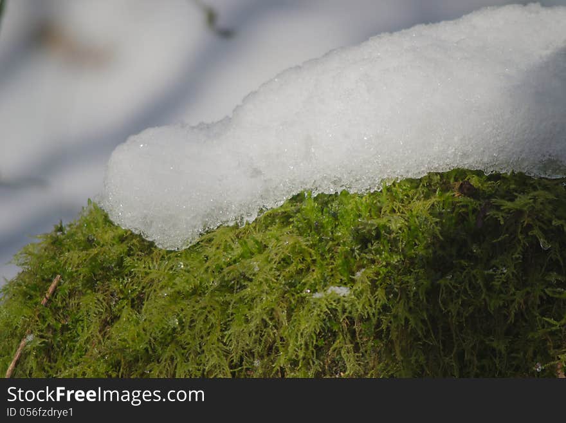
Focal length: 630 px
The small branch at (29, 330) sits 20.9 cm from the camera.
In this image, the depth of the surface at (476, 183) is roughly 17.3 cm.
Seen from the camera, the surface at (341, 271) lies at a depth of 17.4 cm.
